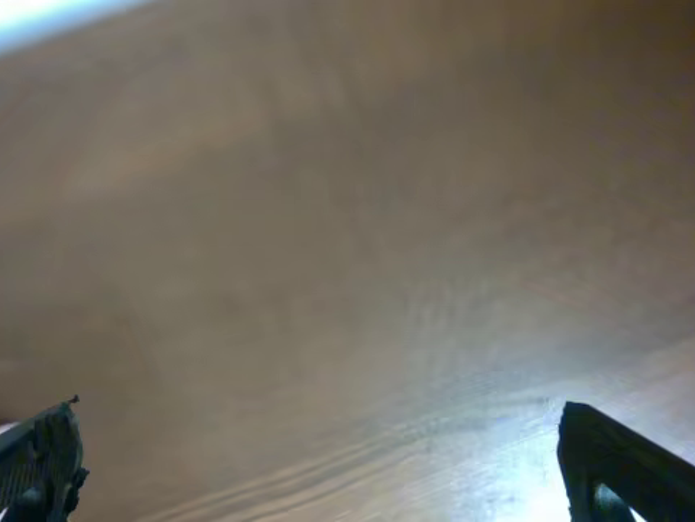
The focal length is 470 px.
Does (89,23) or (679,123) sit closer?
(89,23)

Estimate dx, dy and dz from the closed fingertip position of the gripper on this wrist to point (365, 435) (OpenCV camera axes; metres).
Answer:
(0.021, 0.092, 0.248)

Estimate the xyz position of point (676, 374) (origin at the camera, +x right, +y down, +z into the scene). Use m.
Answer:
(0.245, 0.085, 0.371)

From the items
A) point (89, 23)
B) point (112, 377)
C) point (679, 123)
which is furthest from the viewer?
point (679, 123)

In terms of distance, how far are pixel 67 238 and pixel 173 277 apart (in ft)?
0.279

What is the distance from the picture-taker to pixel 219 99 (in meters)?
0.354

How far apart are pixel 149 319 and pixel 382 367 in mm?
175

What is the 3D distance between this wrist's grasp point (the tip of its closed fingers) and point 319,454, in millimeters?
265

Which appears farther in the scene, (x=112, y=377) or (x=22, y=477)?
(x=112, y=377)

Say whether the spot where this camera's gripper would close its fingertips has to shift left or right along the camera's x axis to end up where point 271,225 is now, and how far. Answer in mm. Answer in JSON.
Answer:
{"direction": "left", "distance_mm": 49}

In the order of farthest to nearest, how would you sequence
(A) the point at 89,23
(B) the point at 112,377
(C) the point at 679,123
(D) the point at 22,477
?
(C) the point at 679,123 → (A) the point at 89,23 → (B) the point at 112,377 → (D) the point at 22,477

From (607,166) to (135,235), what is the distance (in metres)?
0.366

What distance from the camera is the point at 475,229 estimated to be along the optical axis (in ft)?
1.197

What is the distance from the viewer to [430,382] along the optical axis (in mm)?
351

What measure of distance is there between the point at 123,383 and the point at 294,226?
169 mm

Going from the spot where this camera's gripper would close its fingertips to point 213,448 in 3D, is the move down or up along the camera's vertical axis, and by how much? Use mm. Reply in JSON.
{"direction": "down", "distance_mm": 100}

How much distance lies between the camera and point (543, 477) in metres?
0.353

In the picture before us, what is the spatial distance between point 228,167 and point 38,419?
292 mm

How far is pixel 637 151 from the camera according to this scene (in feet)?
1.260

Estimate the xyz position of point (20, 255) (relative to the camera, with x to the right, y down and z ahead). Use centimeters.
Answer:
(-24.3, -0.4, 32.8)

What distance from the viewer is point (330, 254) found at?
352mm

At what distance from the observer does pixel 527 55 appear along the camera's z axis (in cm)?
38.2

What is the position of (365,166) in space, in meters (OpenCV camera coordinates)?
(0.013, -0.072, 0.361)

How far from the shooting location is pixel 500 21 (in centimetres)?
38.3

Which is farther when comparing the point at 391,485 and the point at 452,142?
the point at 452,142

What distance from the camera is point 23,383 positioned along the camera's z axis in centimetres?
32.0

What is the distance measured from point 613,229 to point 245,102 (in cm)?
29.9
